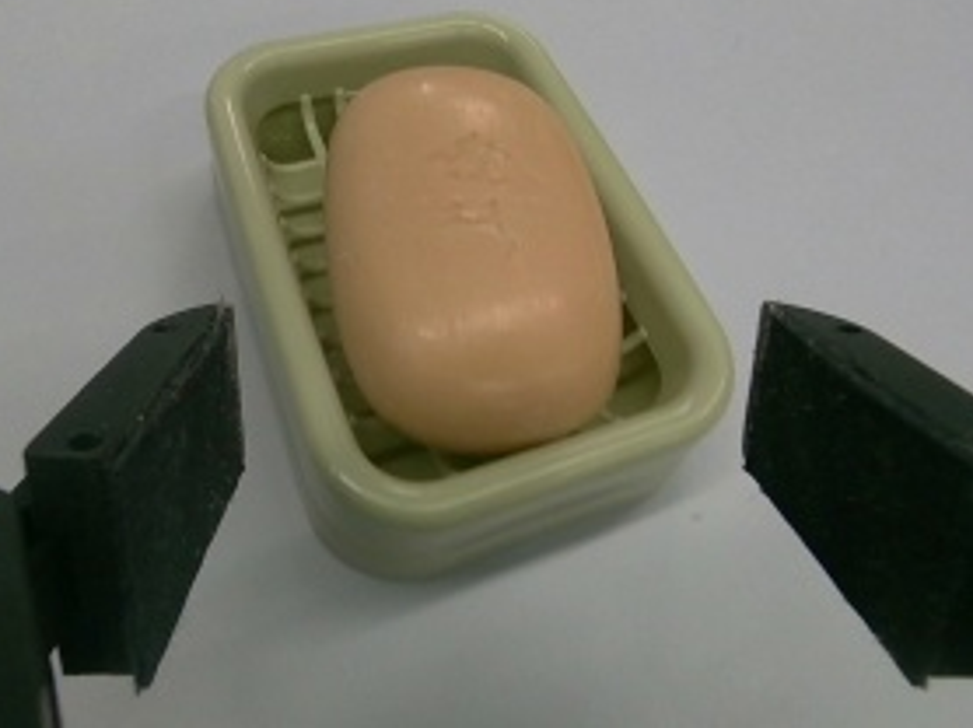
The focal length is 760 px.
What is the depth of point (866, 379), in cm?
8.1
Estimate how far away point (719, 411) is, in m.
0.143
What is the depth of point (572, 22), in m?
0.245
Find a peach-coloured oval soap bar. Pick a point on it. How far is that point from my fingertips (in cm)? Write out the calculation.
Where the fingertips would meet: at (478, 358), depth ≈ 11.4 cm
Peach-coloured oval soap bar: at (467, 232), depth ≈ 13.9 cm
Ahead = object depth - fingertip depth = 13.9 - 11.4 = 2.5 cm
Right of the fingertips ≈ 0.0 cm
Down from the fingertips ≈ -2.1 cm
Distance = √(ahead² + right² + down²) = √(2.5² + 0.0² + (-2.1)²) = 3.3 cm
